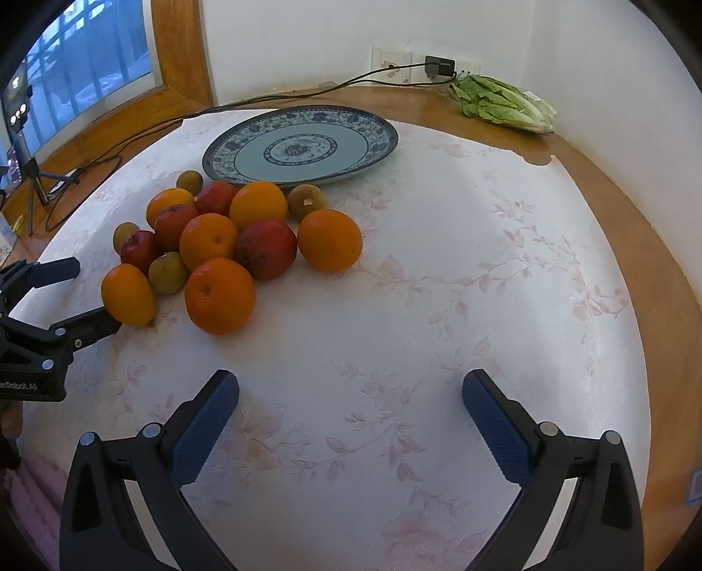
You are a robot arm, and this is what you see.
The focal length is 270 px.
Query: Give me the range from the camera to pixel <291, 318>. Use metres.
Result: Around 0.131 meters.
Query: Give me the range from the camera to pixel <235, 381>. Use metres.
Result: Around 0.106 meters.
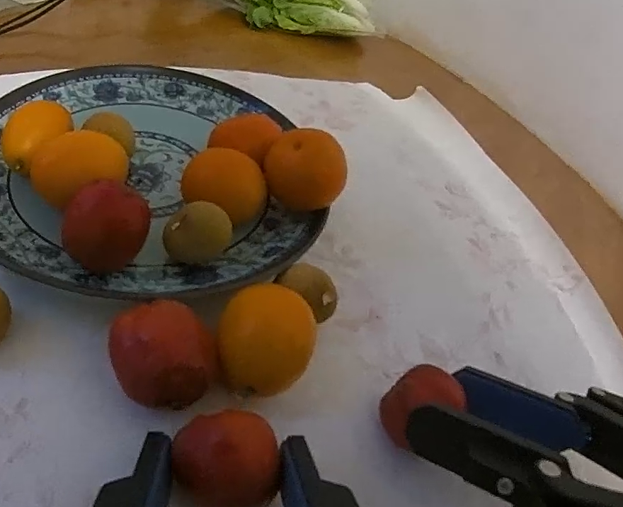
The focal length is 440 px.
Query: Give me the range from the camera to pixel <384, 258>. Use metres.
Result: Around 0.216 meters.
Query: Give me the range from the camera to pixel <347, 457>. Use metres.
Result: Around 0.138 meters.
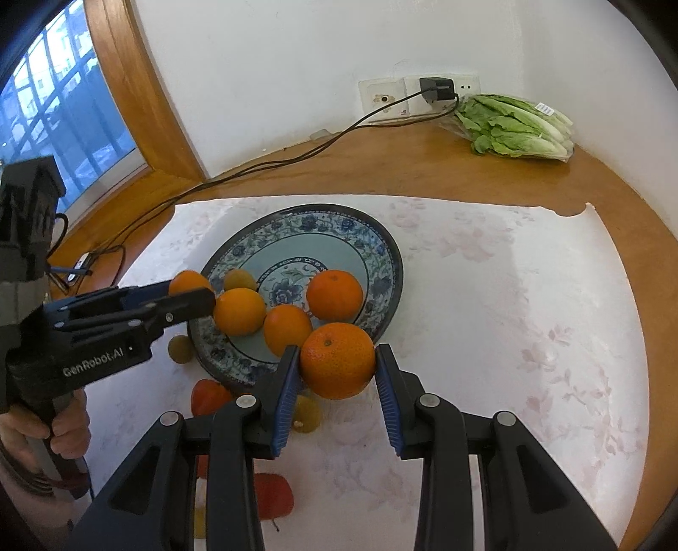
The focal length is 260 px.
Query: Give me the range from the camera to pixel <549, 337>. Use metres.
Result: Around 0.132 meters.
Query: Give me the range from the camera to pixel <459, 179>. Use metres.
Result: Around 0.274 meters.
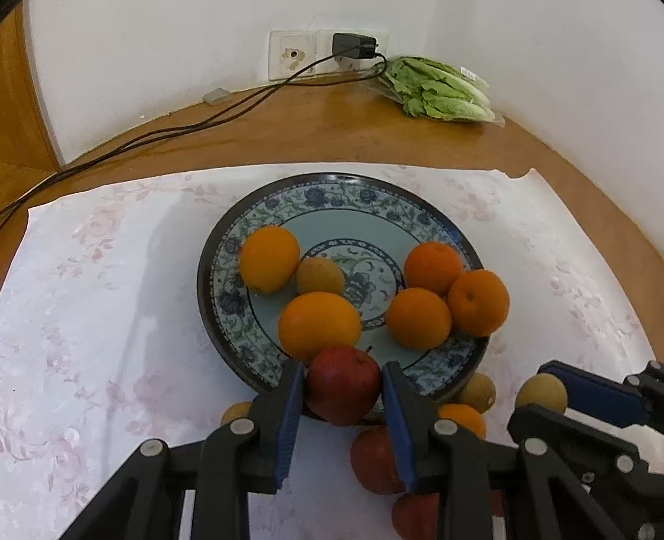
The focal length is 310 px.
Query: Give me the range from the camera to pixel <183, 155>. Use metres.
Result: Around 0.276 meters.
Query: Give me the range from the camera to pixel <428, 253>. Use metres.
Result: Around 0.167 meters.
